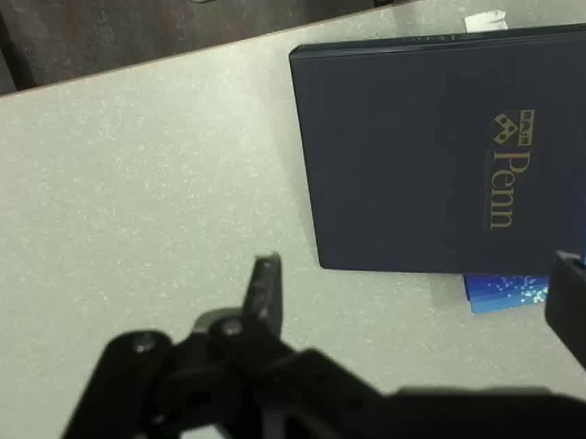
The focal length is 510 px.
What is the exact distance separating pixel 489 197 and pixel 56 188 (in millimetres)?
501

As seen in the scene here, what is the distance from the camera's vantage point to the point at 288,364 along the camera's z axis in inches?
3.76

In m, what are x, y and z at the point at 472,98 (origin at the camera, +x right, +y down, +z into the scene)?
(0.170, -0.115, 0.472)

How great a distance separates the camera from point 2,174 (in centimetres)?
62.1

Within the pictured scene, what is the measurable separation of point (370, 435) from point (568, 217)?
0.517 m

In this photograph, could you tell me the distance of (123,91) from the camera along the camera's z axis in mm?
572

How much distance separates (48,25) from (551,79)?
140.8cm

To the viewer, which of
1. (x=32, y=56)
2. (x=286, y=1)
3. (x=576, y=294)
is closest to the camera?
(x=576, y=294)

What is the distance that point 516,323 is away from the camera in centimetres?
63.6

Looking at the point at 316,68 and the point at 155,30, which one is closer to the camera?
the point at 316,68

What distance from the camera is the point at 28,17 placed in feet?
4.697

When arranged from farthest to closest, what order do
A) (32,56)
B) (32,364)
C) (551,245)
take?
(32,56), (32,364), (551,245)

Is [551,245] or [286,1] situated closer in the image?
[551,245]

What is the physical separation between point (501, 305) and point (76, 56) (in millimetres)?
1347

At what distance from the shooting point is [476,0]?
504 millimetres

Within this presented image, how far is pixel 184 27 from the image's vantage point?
140.5 centimetres

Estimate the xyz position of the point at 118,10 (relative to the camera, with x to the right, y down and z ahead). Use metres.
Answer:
(-0.478, -0.576, 1.406)

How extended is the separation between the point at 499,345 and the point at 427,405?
623 millimetres

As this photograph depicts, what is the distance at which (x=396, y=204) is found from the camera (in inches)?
21.63

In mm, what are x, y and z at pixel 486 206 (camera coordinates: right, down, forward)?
(205, -14, 526)

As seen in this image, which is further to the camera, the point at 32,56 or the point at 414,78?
the point at 32,56

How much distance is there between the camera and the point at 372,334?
661 millimetres

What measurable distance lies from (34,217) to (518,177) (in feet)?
1.854
